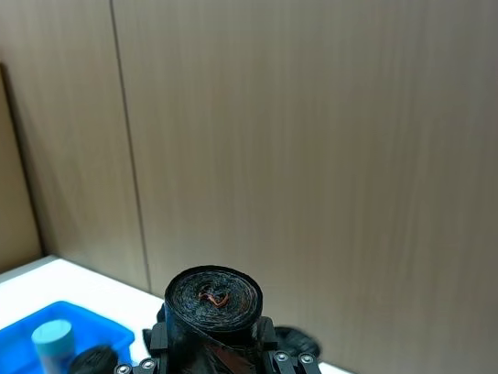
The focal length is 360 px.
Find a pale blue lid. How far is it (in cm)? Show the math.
Location: (52, 338)
Edge pixels: (33, 340), (72, 335)
Size in pixels = √((72 - 33)² + (340 - 335)²) = 39 px
True size ≈ 4.7 cm
Depth = focal length · true size / size in pixels = 360 · 4.7 / 39 = 43.4 cm
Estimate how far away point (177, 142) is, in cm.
55.9
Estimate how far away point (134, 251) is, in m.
0.709
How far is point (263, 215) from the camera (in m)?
0.497
